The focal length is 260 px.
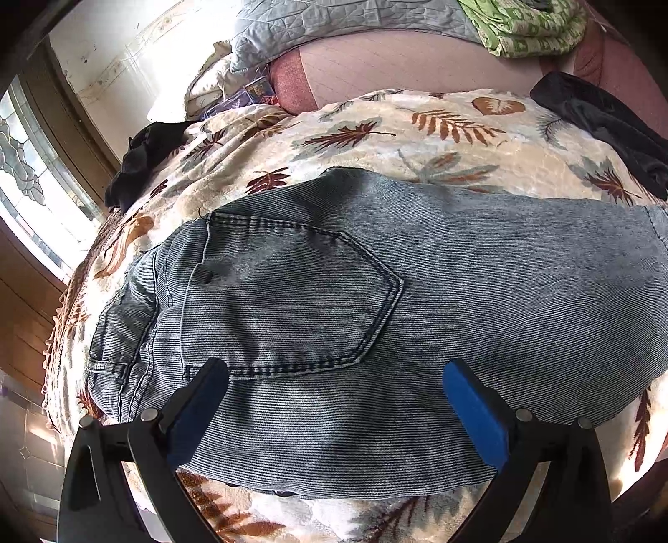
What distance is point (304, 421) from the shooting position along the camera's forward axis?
10.7 cm

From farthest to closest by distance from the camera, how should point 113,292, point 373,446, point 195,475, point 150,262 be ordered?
point 113,292, point 150,262, point 195,475, point 373,446

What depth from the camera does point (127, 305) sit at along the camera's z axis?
0.18m

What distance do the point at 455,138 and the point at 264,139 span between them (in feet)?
1.11

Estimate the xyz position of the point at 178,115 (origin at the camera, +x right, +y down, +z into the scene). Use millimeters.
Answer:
(-420, -465, 482)

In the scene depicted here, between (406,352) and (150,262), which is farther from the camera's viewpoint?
(150,262)

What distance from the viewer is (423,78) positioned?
417 mm

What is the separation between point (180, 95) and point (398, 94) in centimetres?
55.6

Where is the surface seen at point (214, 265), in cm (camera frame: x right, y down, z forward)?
(-7.4, -1.3, 14.8)

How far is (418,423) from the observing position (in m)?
0.10

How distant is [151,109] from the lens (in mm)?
486

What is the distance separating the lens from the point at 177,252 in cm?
15.9

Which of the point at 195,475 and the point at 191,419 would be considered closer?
the point at 191,419

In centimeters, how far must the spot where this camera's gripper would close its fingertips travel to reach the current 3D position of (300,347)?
1.7

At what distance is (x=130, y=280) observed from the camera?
19.4cm

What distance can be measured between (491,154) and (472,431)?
298mm

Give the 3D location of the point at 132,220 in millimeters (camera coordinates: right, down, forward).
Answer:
(-353, -117, 336)

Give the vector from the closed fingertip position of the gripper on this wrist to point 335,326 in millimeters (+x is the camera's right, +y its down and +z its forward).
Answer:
(1, -13, 11)

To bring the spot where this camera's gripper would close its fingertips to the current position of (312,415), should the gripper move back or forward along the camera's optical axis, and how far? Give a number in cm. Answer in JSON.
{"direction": "back", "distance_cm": 2.2}

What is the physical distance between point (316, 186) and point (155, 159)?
0.65 meters

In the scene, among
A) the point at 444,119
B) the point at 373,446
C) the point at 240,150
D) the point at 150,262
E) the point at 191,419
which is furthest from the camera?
the point at 240,150

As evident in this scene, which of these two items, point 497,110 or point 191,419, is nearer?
point 191,419

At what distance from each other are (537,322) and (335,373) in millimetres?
120

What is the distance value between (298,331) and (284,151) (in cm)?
32.7

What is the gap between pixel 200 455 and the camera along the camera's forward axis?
0.10m

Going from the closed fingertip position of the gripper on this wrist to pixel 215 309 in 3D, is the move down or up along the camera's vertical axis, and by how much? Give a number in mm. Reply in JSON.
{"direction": "up", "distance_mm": 22}

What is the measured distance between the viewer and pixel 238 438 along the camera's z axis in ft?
0.35
